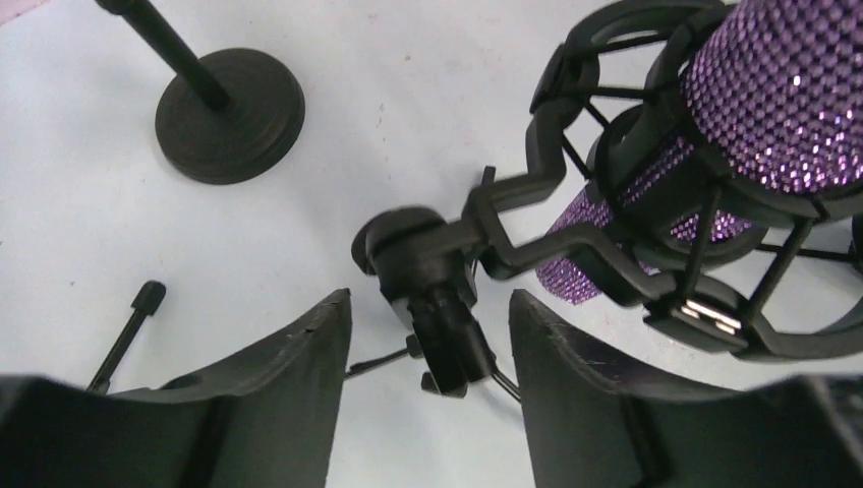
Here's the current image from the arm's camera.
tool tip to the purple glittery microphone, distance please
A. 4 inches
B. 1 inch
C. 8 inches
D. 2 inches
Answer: A
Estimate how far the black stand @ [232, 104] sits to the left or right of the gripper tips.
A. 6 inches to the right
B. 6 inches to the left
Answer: B
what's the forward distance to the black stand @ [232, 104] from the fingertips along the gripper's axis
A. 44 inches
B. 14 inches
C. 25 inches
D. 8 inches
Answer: D
